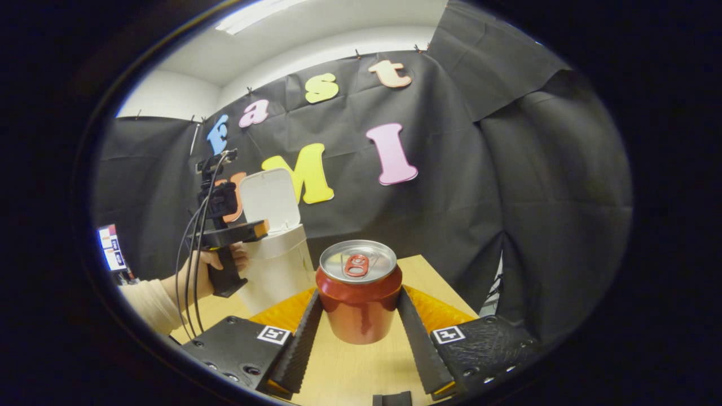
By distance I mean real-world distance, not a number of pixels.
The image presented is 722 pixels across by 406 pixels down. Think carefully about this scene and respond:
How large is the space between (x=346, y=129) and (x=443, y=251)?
2.594 ft

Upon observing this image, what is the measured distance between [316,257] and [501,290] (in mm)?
1058

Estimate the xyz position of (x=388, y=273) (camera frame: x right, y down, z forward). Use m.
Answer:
(0.016, 0.046, 0.106)

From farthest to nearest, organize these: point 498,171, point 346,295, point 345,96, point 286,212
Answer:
point 345,96, point 498,171, point 286,212, point 346,295

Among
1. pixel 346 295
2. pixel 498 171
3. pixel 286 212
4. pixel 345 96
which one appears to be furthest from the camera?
pixel 345 96

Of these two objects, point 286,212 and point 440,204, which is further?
point 440,204

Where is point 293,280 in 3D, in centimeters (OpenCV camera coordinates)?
(-15.6, 18.0, 34.7)

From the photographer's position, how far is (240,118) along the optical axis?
835 millimetres

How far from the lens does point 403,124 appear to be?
2.334 ft

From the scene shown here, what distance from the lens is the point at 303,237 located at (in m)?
0.465

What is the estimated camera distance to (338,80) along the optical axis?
772 mm

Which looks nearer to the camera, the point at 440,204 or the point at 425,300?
the point at 425,300

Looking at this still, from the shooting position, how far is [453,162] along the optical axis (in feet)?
2.267

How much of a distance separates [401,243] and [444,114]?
2.348 ft

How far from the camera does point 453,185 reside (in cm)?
70.4

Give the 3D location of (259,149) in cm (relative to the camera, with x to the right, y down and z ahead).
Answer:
(-58.0, -38.0, 83.2)

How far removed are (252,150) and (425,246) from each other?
42.62 inches

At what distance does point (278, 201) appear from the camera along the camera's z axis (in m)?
0.493

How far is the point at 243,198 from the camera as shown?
0.483 meters

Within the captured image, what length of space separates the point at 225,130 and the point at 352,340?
1.399 metres

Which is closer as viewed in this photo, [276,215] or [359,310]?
[359,310]

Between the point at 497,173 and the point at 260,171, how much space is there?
1157 millimetres

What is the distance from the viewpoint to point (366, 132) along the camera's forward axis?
29.94 inches
